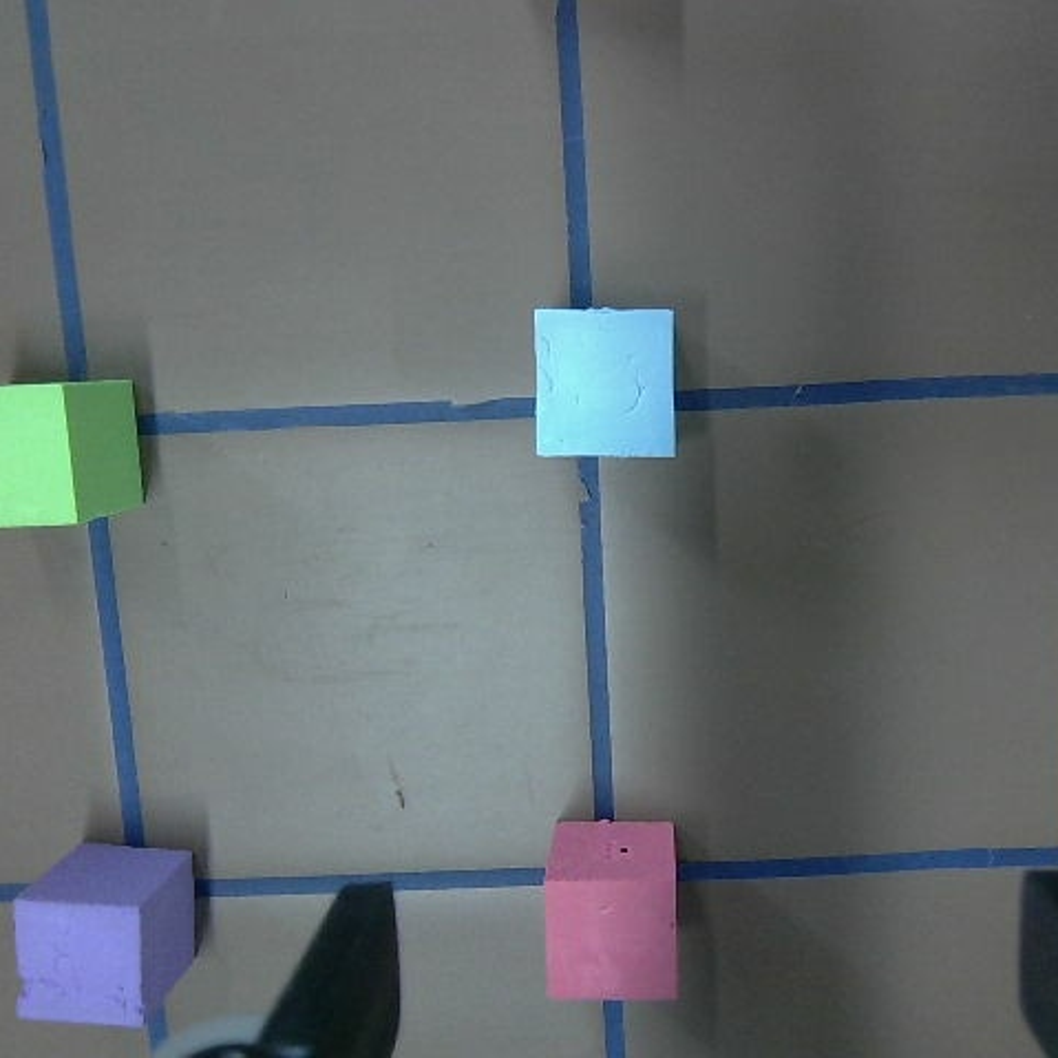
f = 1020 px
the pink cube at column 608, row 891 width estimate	6.0 centimetres.
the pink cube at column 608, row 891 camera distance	47.5 centimetres.
